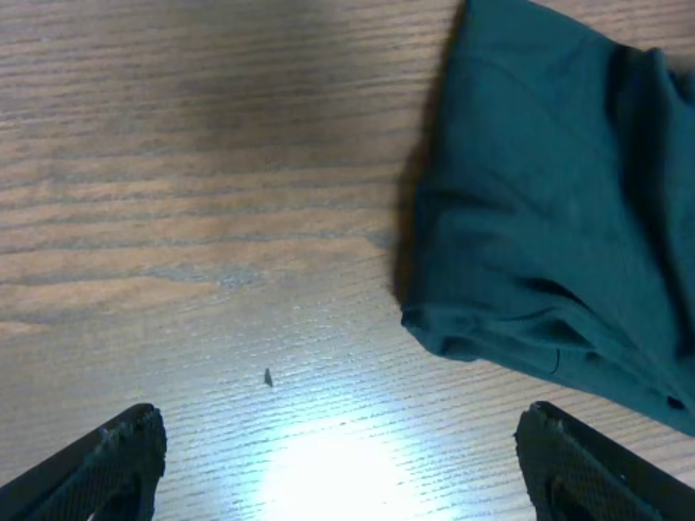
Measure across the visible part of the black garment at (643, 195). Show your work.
Physical span ~ 18.7 cm
Endpoints: (577, 387), (685, 76)
Span in the image = sqrt((685 - 577)**2 + (387 - 76)**2) = 329 px
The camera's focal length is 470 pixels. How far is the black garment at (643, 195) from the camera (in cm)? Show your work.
Depth = focal length * physical span / span in the image = 470 * 18.7 / 329 = 26.7 cm
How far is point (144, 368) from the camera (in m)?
0.232
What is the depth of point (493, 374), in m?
0.255
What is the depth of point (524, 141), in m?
0.250
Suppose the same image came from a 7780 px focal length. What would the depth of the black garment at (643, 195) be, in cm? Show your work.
Depth = focal length * physical span / span in the image = 7780 * 18.7 / 329 = 442.2 cm
